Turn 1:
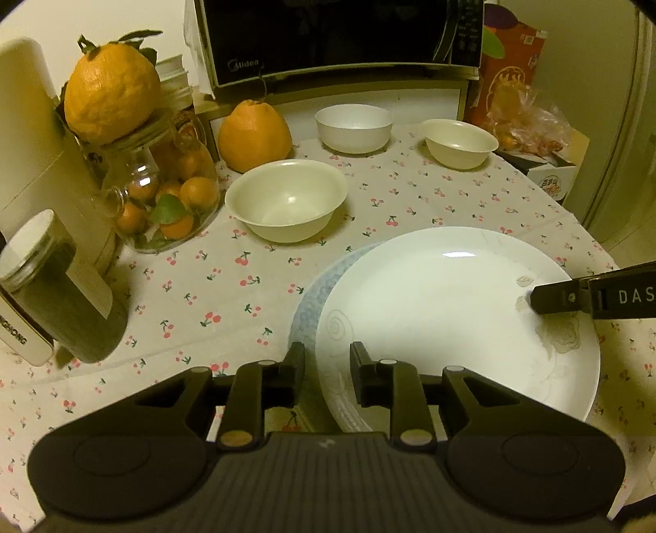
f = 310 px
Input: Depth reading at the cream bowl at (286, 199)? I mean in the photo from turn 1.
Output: 331 millimeters.
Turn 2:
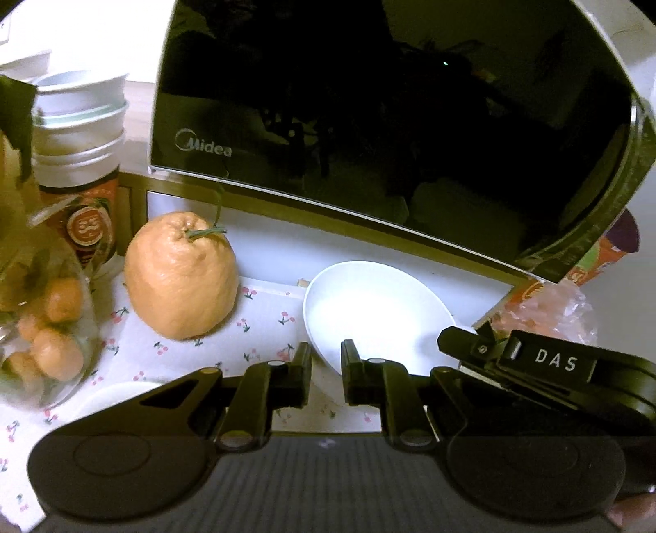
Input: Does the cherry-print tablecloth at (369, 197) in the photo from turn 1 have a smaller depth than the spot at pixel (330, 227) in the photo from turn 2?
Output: No.
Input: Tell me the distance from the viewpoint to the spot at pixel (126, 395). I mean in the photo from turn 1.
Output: 194 millimeters.
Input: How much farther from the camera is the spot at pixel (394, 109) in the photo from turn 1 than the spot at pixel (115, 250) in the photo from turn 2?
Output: 239 millimeters.
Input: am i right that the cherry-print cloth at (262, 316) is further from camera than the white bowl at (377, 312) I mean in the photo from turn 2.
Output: Yes.
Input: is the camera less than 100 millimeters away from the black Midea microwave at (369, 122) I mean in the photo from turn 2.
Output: No.
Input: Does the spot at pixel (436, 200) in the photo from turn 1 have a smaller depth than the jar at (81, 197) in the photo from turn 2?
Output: No.
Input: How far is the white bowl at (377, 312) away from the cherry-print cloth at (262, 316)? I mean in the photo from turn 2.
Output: 113 millimeters.
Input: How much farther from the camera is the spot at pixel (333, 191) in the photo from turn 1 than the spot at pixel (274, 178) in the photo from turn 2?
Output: 99 millimeters.
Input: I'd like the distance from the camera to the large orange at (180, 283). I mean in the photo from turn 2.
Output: 189 millimeters.
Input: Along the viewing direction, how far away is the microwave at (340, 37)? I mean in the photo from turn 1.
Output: 324 millimeters.
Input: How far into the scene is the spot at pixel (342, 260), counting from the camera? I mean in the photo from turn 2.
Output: 326 millimeters.
